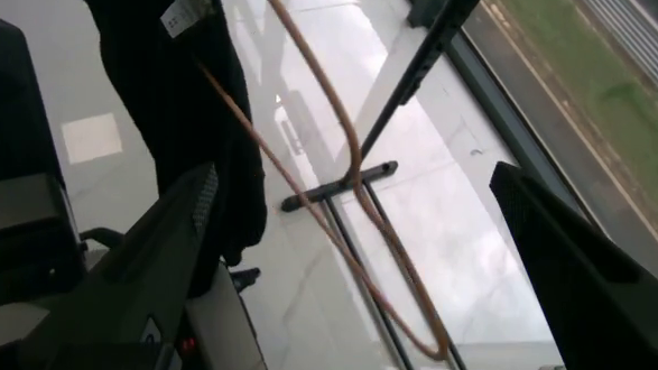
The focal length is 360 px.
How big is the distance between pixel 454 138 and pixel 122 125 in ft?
4.033

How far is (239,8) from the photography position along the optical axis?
4.848 feet

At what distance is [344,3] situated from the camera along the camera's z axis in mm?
1664

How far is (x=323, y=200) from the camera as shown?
4.026 feet

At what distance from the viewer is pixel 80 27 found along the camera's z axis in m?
1.226

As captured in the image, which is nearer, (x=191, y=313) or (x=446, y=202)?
(x=191, y=313)

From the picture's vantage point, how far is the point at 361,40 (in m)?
1.593

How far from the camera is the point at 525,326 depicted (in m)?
1.239

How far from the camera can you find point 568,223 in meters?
0.155

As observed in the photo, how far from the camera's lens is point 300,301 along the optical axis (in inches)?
42.35

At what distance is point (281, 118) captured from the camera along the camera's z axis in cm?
132.3

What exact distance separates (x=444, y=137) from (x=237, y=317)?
110.7cm

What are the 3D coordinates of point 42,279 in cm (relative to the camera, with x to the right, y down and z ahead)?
(-27.1, 9.0, 33.6)

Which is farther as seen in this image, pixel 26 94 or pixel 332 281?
pixel 332 281

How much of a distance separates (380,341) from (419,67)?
798 mm

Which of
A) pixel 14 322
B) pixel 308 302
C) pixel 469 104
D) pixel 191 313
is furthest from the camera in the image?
pixel 469 104

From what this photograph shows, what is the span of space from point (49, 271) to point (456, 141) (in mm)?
1426

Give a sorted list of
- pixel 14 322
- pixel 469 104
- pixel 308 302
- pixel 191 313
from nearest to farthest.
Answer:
pixel 14 322 < pixel 191 313 < pixel 308 302 < pixel 469 104

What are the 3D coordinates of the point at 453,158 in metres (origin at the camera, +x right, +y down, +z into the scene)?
(0.497, -0.106, 1.457)

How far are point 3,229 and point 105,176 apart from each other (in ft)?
2.692

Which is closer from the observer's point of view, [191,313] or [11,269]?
[11,269]

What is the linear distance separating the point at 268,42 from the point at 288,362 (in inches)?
45.84

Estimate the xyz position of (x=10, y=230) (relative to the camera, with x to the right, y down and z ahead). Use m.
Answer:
(-0.290, 0.041, 0.322)
